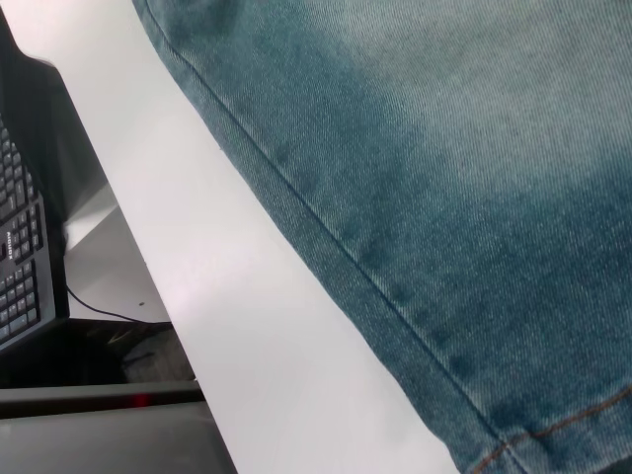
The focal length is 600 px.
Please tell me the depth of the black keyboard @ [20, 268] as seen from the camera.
The camera is 70.5 centimetres from the black keyboard @ [20, 268].
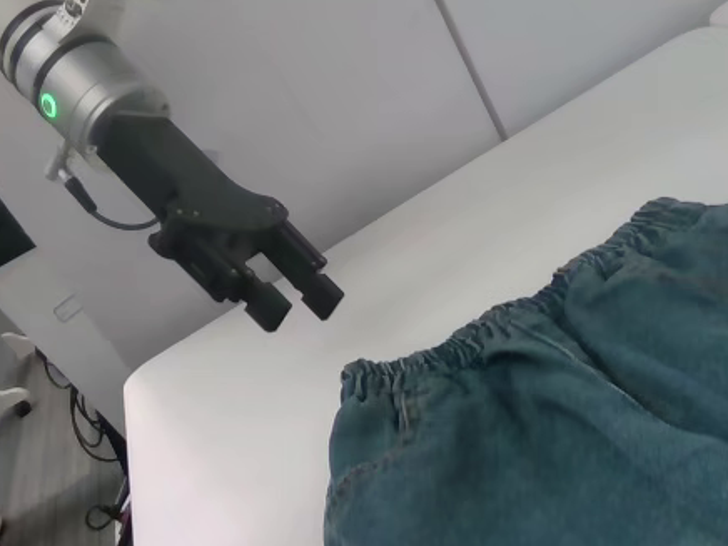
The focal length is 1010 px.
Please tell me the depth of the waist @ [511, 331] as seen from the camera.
The camera is 58.1 centimetres from the waist @ [511, 331].
